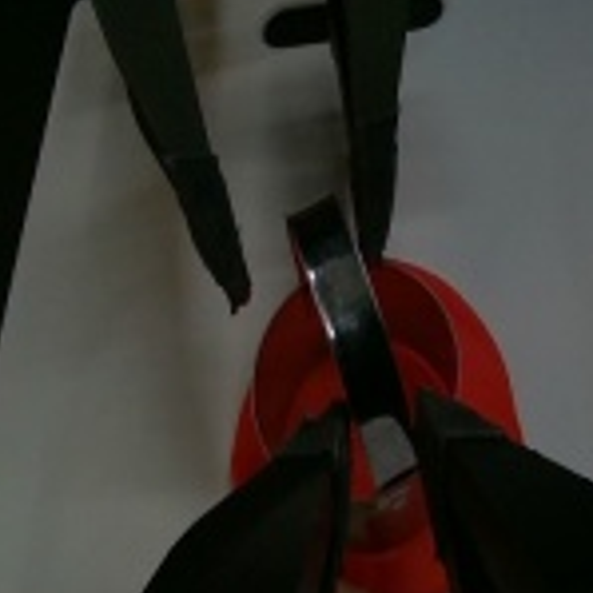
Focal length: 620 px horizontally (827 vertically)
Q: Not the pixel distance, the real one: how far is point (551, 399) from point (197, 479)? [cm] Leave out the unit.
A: 11.6
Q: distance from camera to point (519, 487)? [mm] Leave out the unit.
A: 92
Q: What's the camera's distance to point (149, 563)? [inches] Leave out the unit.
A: 7.7
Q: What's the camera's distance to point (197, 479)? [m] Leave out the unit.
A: 0.203
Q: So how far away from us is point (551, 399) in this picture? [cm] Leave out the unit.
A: 19.3
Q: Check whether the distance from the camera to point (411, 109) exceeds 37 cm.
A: no
